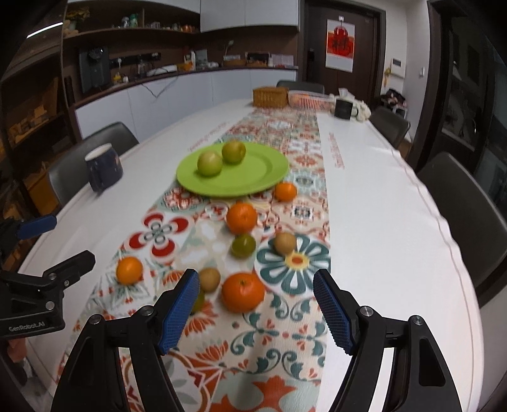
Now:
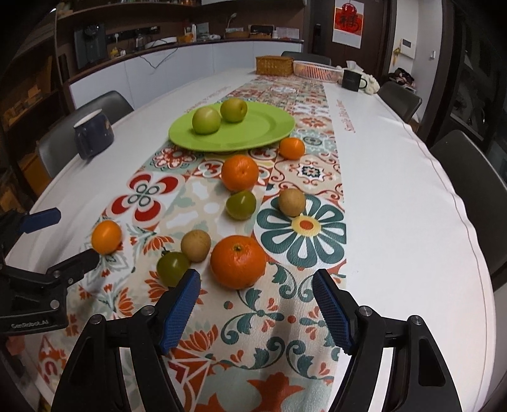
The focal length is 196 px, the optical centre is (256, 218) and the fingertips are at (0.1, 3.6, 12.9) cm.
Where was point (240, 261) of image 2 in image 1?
[245, 291]
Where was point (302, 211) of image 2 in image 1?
[293, 248]
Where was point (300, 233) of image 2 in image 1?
[292, 268]
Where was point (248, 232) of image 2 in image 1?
[250, 268]
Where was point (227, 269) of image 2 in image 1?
[234, 297]
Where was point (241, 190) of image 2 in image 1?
[243, 233]
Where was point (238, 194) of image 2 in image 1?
[241, 237]
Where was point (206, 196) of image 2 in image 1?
[214, 236]
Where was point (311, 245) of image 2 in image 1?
[301, 277]
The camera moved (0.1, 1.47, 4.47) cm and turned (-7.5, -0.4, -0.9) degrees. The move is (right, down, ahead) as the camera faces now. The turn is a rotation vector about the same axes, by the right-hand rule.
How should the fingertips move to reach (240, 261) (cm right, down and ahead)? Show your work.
Match in image 1: (245, 291)
Lens distortion: small
With the camera's turn undone = (245, 291) rotated by (7.5, 0.4, 0.9) degrees = (246, 263)
Disparity in x = 246 - 240 = 6 px, too small to triangulate
Depth ≈ 13.0 cm
Right of the camera = (x - centre x) * depth / focal length = (240 - 256) * 13.0 / 196 = -1.1 cm
Down from the camera = (y - centre y) * depth / focal length = (261 - 218) * 13.0 / 196 = 2.9 cm
Offset = (right, down, depth) - fingertips = (-1.1, 2.9, 13.0) - (0.1, 3.6, 12.9) = (-1.2, -0.7, 0.1) cm
Between the fingers? yes
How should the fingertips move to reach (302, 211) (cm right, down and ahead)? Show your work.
Match in image 1: (293, 248)
Lens distortion: too large to triangulate
Depth ≈ 18.6 cm
Right of the camera = (x - centre x) * depth / focal length = (302 - 256) * 18.6 / 196 = 4.4 cm
Down from the camera = (y - centre y) * depth / focal length = (211 - 218) * 18.6 / 196 = -0.7 cm
Offset = (right, down, depth) - fingertips = (4.4, -0.7, 18.6) - (0.1, 3.6, 12.9) = (4.3, -4.3, 5.7) cm
Between the fingers? no
